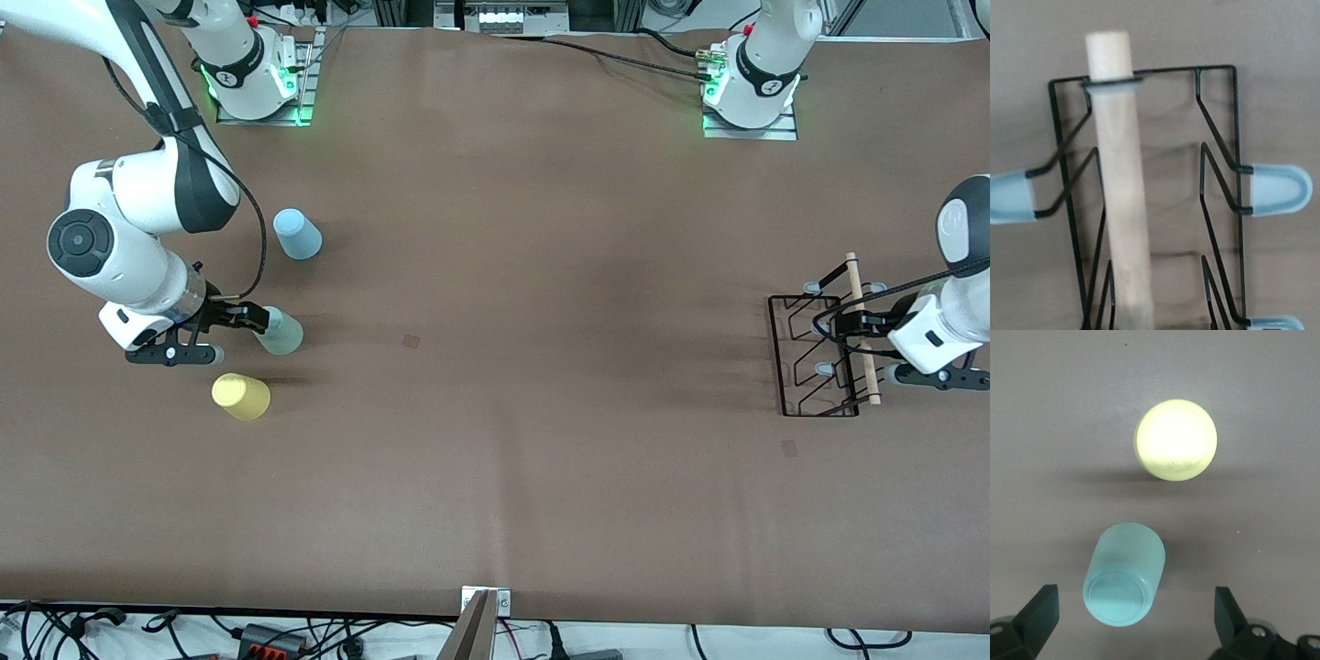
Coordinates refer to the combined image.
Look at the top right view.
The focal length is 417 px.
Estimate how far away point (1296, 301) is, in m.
0.344
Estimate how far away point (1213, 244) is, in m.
0.330
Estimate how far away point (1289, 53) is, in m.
0.291
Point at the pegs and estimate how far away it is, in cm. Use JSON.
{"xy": [1006, 199], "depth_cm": 15.9}
